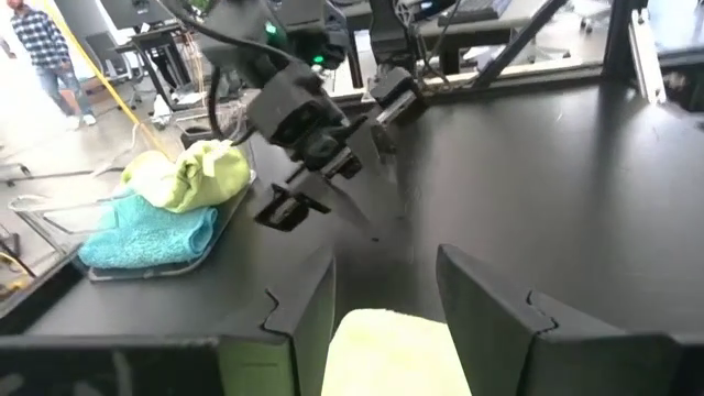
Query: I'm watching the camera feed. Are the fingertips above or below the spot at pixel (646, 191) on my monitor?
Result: Below.
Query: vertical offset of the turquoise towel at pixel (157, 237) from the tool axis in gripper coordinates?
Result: Down 113 millimeters.
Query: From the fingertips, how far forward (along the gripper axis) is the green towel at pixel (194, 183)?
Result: 287 millimeters.
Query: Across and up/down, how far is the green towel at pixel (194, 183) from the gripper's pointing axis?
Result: Left 193 millimeters; down 62 millimeters.
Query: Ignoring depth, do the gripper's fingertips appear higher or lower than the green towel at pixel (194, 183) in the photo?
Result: Lower.
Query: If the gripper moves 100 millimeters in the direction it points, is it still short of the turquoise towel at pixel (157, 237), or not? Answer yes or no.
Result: Yes.
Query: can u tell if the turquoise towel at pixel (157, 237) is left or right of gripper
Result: Left.
